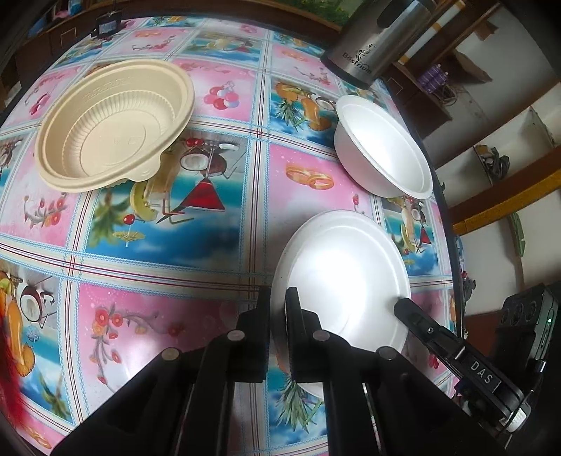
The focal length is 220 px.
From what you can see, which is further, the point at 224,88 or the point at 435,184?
the point at 435,184

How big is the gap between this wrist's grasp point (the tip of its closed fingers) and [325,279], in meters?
0.046

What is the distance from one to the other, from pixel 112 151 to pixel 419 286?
36.4 centimetres

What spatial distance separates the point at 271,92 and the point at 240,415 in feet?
1.107

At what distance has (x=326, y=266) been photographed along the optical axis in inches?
6.26

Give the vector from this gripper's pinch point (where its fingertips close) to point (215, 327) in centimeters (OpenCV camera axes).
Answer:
(-4.3, 2.7, 0.5)

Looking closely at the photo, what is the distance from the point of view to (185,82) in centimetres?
13.1

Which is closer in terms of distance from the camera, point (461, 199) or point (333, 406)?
point (333, 406)

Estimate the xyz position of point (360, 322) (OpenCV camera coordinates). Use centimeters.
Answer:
(7.0, 7.2, 16.5)

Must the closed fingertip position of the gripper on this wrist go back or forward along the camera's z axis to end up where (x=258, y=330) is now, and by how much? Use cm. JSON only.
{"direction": "back", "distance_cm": 4.7}

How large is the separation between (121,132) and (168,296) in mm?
157

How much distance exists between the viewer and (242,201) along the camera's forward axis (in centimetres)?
17.2

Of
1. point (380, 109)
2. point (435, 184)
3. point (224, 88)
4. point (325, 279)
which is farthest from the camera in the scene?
point (435, 184)

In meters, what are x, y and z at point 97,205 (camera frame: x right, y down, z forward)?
(-0.142, -0.025, 0.125)

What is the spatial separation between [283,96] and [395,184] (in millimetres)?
181

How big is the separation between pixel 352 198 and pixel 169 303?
20.0 centimetres

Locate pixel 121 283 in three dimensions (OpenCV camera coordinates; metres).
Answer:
(-0.108, 0.032, 0.119)

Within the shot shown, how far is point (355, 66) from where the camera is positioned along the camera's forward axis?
0.299 meters

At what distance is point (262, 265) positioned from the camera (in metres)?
0.162

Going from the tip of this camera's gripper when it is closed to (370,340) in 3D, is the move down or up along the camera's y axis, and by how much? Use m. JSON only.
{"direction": "down", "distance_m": 0.051}

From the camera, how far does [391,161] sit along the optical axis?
0.252 meters

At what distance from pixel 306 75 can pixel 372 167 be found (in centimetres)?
23.8

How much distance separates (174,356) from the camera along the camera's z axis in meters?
0.064

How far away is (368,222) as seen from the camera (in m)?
0.152

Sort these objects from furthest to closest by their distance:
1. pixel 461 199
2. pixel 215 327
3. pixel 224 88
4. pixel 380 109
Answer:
pixel 461 199 → pixel 380 109 → pixel 224 88 → pixel 215 327

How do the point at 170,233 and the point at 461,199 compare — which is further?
the point at 461,199

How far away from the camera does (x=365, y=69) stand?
0.982ft
